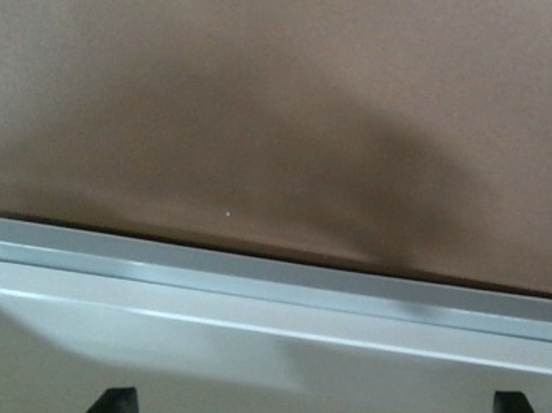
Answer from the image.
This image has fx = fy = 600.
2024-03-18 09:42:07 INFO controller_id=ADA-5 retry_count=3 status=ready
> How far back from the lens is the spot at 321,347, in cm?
about 18.4 centimetres
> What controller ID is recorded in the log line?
ADA-5
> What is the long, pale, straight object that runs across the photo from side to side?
It is a smooth, pale grey strip that resembles a rail or the edge of a panel.
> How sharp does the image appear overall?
The image appears rather soft and slightly blurred, with little fine detail.
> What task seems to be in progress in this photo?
Unclear; no object is visibly being handled
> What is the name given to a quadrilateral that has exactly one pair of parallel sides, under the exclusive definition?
Such a quadrilateral is called a trapezoid in American English, or a trapezium in British English.
